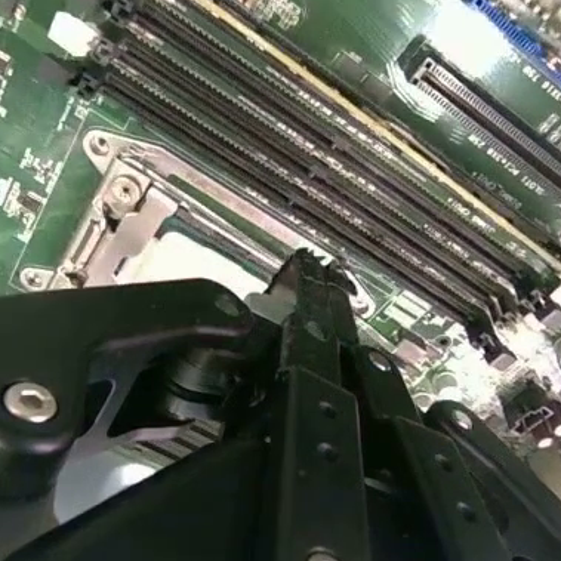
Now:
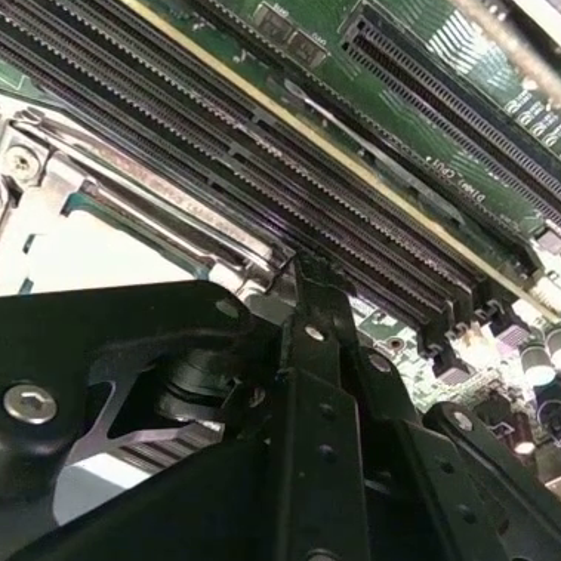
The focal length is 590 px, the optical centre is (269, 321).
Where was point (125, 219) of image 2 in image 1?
[210, 239]
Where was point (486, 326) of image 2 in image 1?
[530, 314]
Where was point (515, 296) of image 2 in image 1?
[553, 287]
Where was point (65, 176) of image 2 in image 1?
[163, 202]
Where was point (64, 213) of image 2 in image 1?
[157, 236]
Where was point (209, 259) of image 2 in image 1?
hidden
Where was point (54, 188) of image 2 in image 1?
[150, 214]
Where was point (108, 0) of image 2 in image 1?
[215, 52]
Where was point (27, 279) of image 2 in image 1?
hidden
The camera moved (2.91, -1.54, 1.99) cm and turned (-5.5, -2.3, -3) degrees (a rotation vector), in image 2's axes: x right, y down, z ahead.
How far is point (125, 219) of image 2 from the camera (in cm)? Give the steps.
In image 1: (210, 239)
Lens distortion: small
Corrected for the turn = (210, 239) rotated by (5.5, 2.3, 3) degrees = (239, 178)
Parallax in x = 239 - 125 = 114 px
Pixels from centre = 239 - 269 = -30 px
Depth = (focal length × move right - pixels from centre × move ahead) / parallax = (590 × 2.91 - (-30) × 1.99) / 114 = (1716.9 - (-59.7)) / 114 = 1776.6 / 114 = 15.6 cm
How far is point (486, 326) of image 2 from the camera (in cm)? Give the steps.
In image 1: (530, 314)
Lens distortion: small
Corrected for the turn = (530, 314) rotated by (5.5, 2.3, 3) degrees = (562, 271)
Parallax in x = 562 - 486 = 76 px
Pixels from centre = 562 - 269 = 293 px
Depth = (focal length × move right - pixels from centre × move ahead) / parallax = (590 × 2.91 - 293 × 1.99) / 76 = (1716.9 - 583.07) / 76 = 1133.83 / 76 = 14.9 cm
